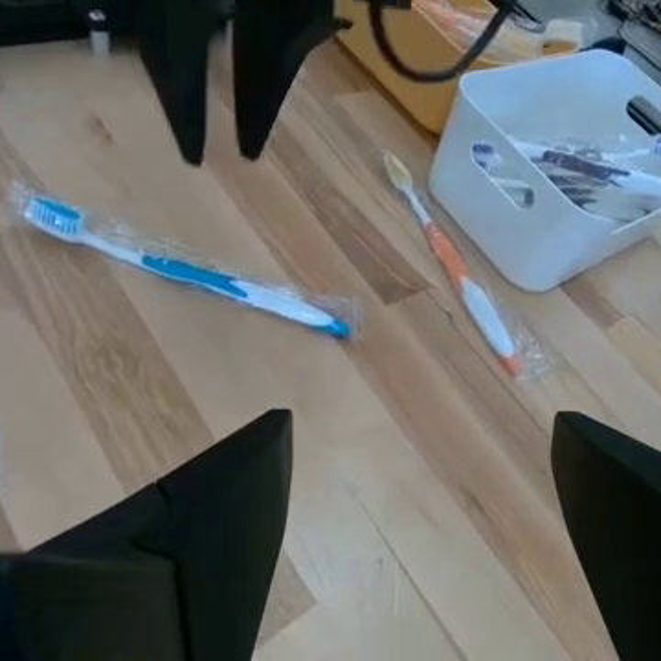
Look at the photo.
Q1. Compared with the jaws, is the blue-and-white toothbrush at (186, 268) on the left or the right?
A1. left

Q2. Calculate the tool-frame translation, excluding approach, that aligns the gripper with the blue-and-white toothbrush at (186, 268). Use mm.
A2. 111 mm left, then 27 mm down

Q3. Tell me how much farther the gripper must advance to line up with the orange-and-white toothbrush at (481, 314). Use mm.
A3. about 260 mm

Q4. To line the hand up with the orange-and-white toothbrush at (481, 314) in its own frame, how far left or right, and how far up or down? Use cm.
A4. 6.1 cm right, then 6.5 cm down

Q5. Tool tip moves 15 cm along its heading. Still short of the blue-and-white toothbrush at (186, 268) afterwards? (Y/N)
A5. Y

